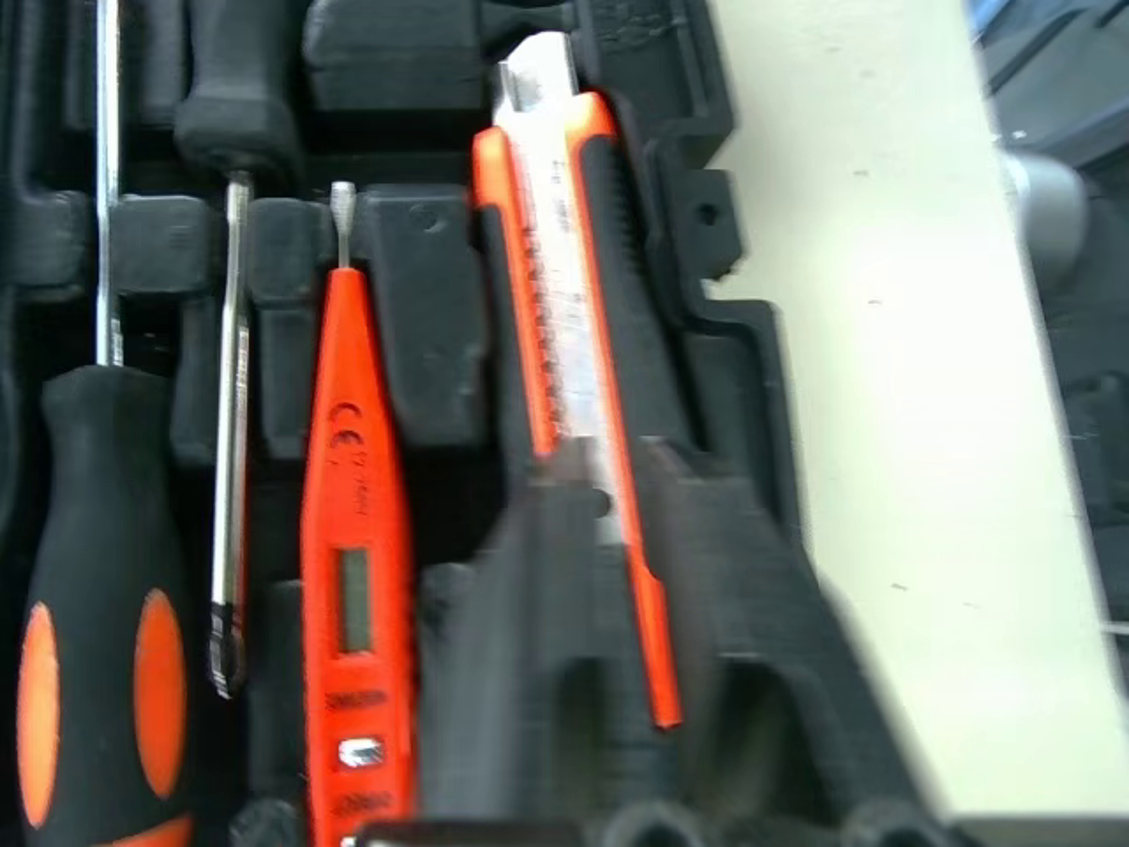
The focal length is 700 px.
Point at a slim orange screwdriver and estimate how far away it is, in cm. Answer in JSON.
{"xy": [346, 530], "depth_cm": 11.8}
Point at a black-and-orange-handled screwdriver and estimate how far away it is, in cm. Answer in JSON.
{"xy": [97, 618], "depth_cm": 10.8}
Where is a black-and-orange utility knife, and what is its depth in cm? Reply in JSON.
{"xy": [584, 336], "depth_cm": 12.8}
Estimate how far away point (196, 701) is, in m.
0.115
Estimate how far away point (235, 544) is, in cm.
11.8
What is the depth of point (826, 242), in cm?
17.1
